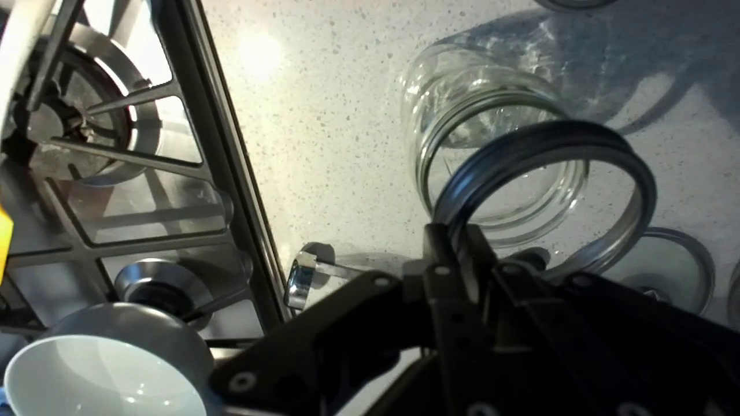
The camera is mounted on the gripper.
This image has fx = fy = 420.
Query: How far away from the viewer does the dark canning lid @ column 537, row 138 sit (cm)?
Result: 15.7 centimetres
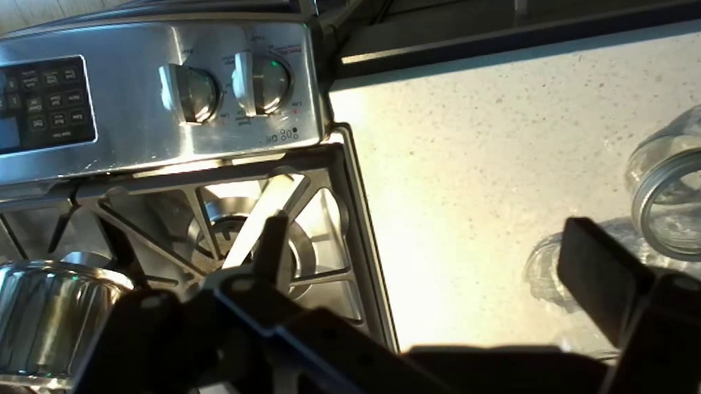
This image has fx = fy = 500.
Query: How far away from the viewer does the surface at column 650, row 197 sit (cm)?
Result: 37.9 centimetres
